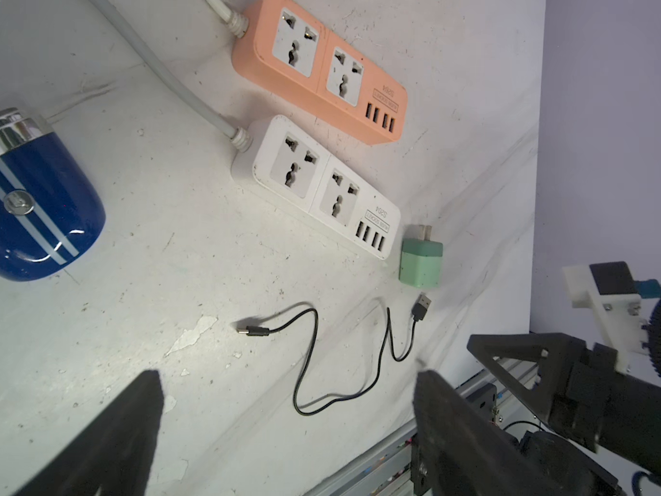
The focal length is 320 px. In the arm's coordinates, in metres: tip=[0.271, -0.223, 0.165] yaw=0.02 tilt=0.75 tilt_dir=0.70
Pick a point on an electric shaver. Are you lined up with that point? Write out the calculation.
Electric shaver: pixel (8, 207)
Spot straight below the gripper: (164, 283)
Error right in the picture ≈ -0.074 m
Error up in the picture ≈ 0.049 m
Picture right, in the arm's axes = (cos(yaw), sin(yaw)) = (cos(0.02), sin(0.02)) = (1.000, 0.020)
Picture up, in the arm's axes = (-sin(yaw), cos(yaw)) = (-0.020, 1.000)
Move = error right * picture right + error up * picture up = -0.074 * (1.000, 0.020) + 0.049 * (-0.020, 1.000) = (-0.075, 0.048) m
New position = tip + move = (0.271, -0.223) + (-0.075, 0.048) = (0.196, -0.175) m
Length of the move = sqrt((-0.075)^2 + 0.048^2) = 0.089 m
Lined up (within 0.02 m)? 0.089 >= 0.02, so no
